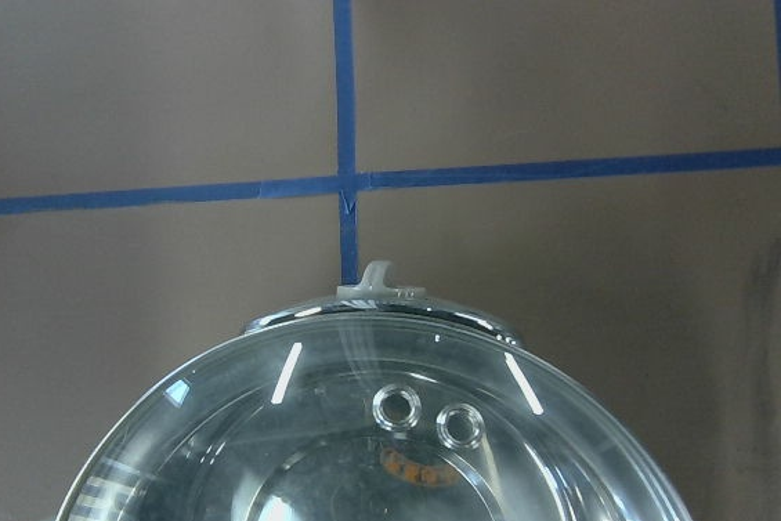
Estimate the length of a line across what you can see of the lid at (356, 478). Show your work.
True span ≈ 21.4 cm
Opposite edges: (78, 478), (662, 478)
Apparent span = 662 - 78 = 584 px
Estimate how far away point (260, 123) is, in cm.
37.0
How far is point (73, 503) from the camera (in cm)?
23.7
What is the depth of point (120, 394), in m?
0.38
